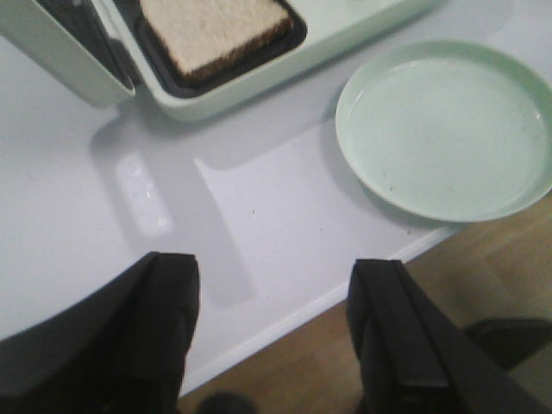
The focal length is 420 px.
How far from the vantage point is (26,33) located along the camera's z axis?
23.5 cm

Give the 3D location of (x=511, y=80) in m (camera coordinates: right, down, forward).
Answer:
(0.208, -0.095, 0.377)

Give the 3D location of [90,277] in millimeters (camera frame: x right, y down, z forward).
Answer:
(-155, 74, 354)

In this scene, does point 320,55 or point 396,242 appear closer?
point 396,242

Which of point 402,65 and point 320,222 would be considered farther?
point 402,65

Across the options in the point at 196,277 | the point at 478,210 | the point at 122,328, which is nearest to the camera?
the point at 122,328

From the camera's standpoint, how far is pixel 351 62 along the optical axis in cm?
42.0

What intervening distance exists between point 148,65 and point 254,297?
22.0 cm

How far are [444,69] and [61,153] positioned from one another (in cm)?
37.3

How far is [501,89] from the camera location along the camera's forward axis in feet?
1.25

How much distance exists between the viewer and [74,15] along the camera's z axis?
0.31 metres

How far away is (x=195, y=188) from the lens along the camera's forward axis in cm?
38.0

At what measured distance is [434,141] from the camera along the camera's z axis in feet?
1.20

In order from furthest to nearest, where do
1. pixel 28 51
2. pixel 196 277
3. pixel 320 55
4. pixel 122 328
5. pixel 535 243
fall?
pixel 535 243 > pixel 320 55 > pixel 28 51 > pixel 196 277 > pixel 122 328

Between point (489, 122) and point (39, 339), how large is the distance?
1.244 feet

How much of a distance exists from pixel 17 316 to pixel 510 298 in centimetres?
104.0

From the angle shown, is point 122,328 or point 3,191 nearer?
point 122,328

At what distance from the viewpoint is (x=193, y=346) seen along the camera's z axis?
32.0 centimetres

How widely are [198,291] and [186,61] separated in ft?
0.92

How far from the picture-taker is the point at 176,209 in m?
0.37

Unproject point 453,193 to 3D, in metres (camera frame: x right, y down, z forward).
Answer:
(0.143, 0.005, 0.344)

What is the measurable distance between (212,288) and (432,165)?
208 mm

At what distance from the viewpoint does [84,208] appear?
0.38 m
